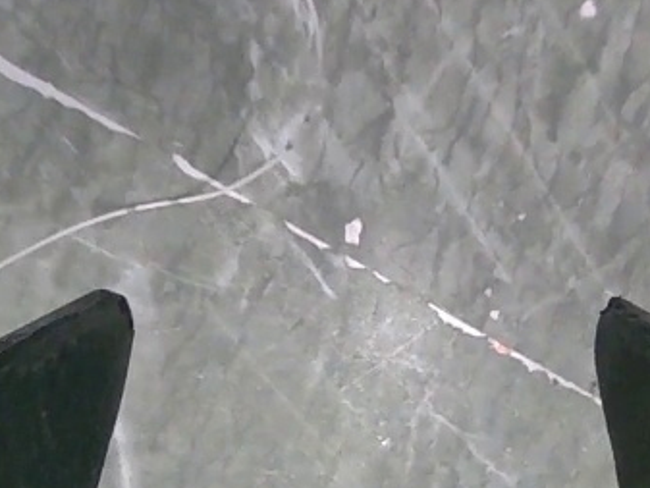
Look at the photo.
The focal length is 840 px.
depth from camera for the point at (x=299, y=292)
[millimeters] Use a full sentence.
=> The point at (x=299, y=292) has a depth from the camera of 280 millimeters.
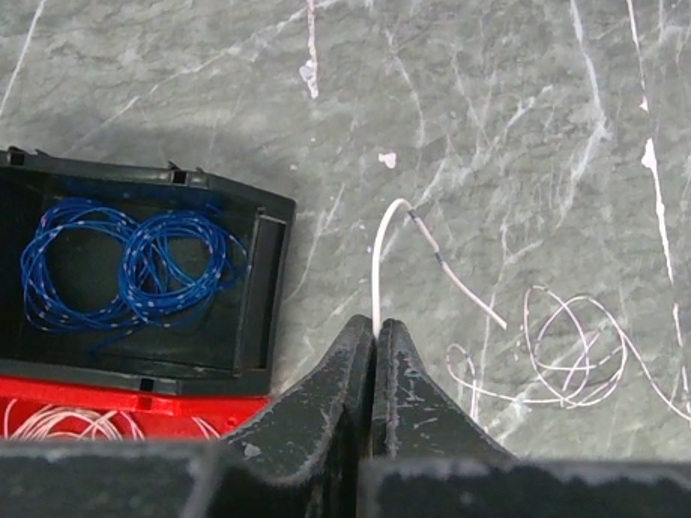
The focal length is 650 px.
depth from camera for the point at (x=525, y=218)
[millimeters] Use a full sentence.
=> The point at (x=525, y=218) has a depth from the camera of 426 millimeters.
